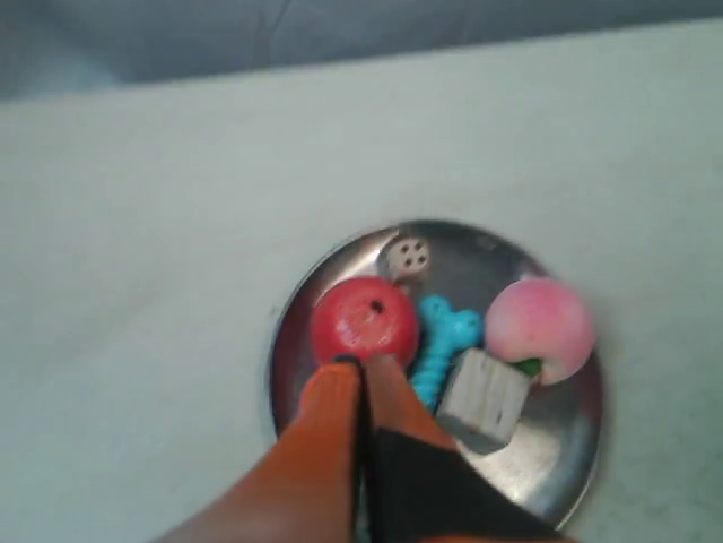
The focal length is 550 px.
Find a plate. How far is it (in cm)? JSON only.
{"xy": [554, 442], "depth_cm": 43.1}
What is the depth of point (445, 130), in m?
0.567
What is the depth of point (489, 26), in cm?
78.7
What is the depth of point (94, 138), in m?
0.514
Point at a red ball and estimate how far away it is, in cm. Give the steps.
Pixel: (364, 320)
Opposite edges: (311, 318), (418, 321)
Size in pixels = √((418 − 311)² + (321 − 318)²) = 107 px
True size ≈ 7.9 cm
Distance from the camera = focal length × true size ÷ size in pixels = 550 × 7.9 ÷ 107 = 40.6 cm
